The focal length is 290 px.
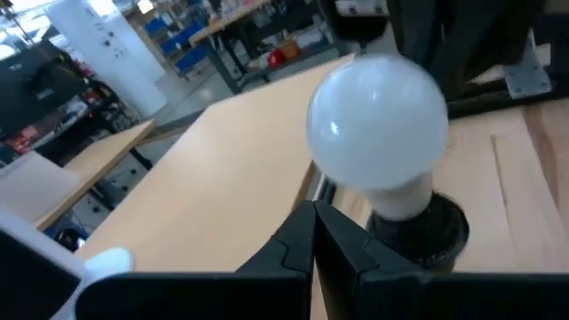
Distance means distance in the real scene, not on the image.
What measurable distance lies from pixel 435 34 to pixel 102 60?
509.8 cm

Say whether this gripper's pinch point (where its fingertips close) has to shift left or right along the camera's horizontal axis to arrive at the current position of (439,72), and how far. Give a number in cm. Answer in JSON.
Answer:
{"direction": "right", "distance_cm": 6.6}

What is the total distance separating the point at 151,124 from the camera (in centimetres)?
151.2

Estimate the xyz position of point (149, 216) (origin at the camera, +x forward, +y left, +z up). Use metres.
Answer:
(0.785, 0.376, -0.147)

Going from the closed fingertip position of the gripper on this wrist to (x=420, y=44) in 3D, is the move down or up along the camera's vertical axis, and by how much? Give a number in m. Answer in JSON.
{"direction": "up", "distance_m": 0.082}

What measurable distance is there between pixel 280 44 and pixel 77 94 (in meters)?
1.680

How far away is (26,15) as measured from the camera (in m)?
3.792

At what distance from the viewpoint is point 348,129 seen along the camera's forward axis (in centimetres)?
11.5

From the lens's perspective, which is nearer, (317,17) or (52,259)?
(52,259)

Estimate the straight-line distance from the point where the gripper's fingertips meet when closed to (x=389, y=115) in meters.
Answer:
0.049

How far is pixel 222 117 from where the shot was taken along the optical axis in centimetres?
111.7

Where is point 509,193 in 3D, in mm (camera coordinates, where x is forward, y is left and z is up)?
(354, -277, -38)

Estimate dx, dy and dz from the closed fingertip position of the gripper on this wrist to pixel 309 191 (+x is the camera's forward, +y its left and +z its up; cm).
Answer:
(45.2, -3.4, -3.7)

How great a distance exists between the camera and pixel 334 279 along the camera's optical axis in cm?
7.5

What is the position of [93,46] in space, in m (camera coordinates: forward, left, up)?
(4.105, 2.785, 1.671)

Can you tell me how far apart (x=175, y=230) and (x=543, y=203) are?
658 mm

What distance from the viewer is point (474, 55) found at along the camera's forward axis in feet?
0.486

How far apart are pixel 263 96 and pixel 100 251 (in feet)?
2.306

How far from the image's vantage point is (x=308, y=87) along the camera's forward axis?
92.3 cm

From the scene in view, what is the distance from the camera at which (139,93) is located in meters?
4.542

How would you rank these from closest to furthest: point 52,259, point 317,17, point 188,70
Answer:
point 52,259
point 317,17
point 188,70

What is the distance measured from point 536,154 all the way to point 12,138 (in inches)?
101.13

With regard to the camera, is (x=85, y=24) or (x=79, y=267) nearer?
(x=79, y=267)

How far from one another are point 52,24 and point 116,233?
4.545m

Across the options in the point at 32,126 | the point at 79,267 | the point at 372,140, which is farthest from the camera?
the point at 32,126

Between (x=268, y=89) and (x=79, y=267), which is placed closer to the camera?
(x=79, y=267)

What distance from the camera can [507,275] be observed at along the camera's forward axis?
0.115 feet
